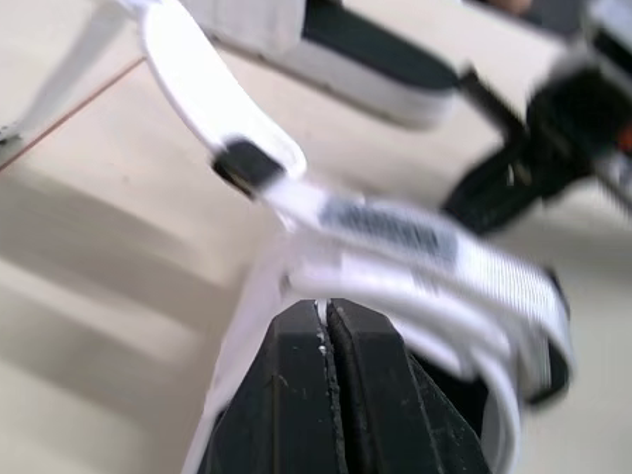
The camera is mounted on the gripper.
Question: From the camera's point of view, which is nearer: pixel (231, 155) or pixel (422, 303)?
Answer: Pixel (422, 303)

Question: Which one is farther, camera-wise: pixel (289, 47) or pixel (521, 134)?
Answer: Pixel (289, 47)

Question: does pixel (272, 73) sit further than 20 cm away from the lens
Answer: Yes

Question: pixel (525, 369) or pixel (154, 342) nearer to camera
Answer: Pixel (525, 369)

